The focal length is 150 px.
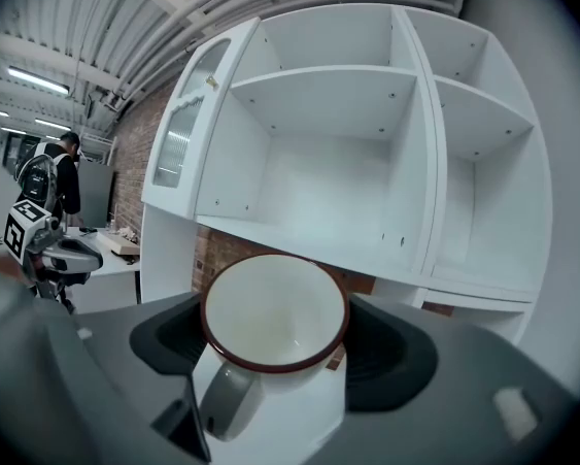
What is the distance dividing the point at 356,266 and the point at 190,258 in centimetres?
68.8

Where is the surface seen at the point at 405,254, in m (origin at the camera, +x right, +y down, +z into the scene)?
(0.181, 0.036, 0.216)

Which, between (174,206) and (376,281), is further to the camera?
(376,281)

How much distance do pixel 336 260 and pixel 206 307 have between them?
6.93 inches

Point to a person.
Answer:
(53,179)

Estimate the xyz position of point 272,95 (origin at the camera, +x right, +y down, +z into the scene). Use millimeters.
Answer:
(-37, -321, 288)

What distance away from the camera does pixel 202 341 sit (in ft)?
0.22

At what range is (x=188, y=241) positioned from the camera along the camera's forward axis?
59.3cm

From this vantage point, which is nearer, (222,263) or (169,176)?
(169,176)

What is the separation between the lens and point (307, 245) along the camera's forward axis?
22.6 cm

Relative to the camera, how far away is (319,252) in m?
0.22

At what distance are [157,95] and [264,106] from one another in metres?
1.95

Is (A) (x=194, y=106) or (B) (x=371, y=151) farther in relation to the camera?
(B) (x=371, y=151)

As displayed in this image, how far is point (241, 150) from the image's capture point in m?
0.37

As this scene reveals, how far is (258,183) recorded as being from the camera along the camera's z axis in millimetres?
479

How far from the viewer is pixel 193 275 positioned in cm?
75.2

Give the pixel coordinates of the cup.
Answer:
[274, 318]

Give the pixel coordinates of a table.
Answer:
(113,263)

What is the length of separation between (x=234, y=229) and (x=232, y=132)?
0.25m

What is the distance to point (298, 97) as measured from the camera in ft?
0.94
